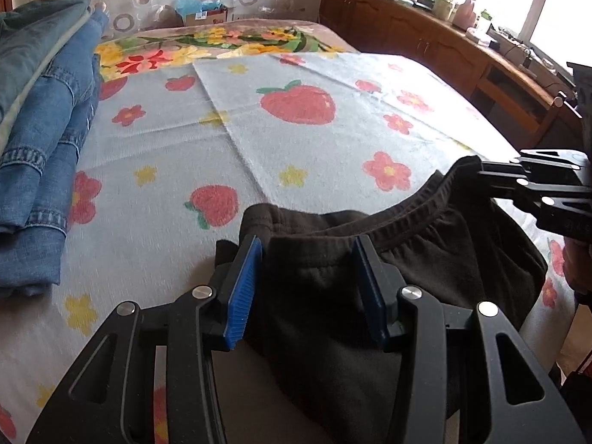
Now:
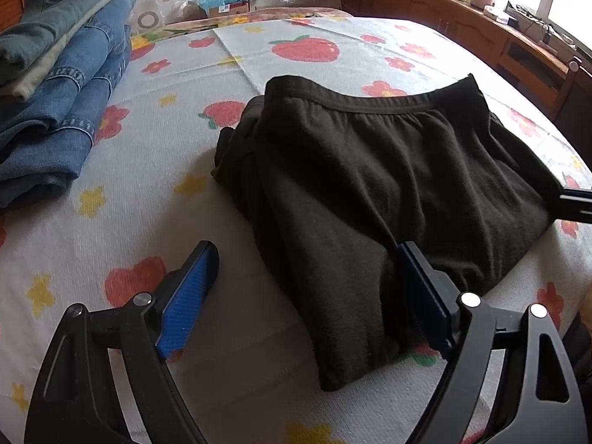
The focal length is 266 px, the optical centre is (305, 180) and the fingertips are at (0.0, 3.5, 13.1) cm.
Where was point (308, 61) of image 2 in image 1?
[302, 122]
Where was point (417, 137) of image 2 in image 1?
[439, 255]
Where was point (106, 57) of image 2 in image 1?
[69, 115]
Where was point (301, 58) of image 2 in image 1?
[294, 119]
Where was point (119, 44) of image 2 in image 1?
[86, 91]
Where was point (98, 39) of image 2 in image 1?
[58, 98]
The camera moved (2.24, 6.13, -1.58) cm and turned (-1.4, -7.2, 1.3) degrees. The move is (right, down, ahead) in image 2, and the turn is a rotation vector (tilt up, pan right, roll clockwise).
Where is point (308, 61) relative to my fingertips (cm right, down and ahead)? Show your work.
In image 1: (302, 122)
Lens distortion: too large to triangulate
Depth ~ 24.4 cm
Right of the camera ~ 0.3 cm
Down from the camera ~ -11.8 cm
From the fingertips = (right, down, depth) - fingertips = (0.3, -11.8, 24.4) - (0.0, 3.5, 13.1) = (0.3, -15.3, 11.3) cm
Is that point where the fingertips would close? no
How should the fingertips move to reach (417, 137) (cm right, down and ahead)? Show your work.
In image 1: (439, 255)
Lens distortion: too large to triangulate
Depth ~ 14.1 cm
Right of the camera ~ 6.4 cm
Down from the camera ~ -2.4 cm
From the fingertips = (right, down, depth) - fingertips = (6.4, -2.4, 14.1) - (0.0, 3.5, 13.1) = (6.4, -5.9, 1.0) cm
Is that point where the fingertips would close? no
